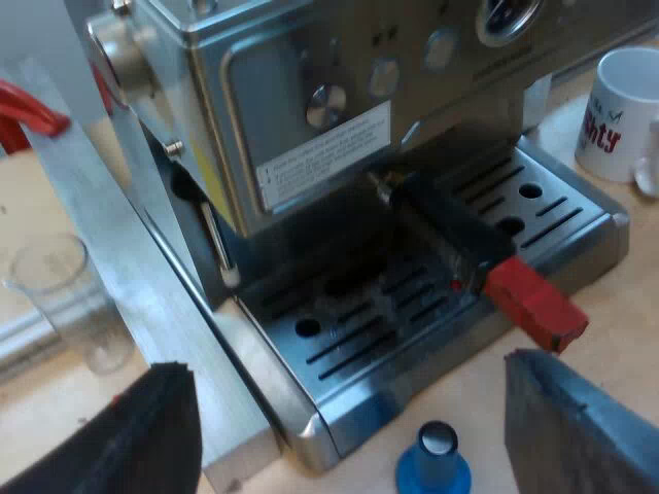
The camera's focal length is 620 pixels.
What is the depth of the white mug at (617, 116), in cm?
56.4
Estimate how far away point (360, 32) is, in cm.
24.7
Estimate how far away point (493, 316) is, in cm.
46.2
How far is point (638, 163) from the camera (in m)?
0.575
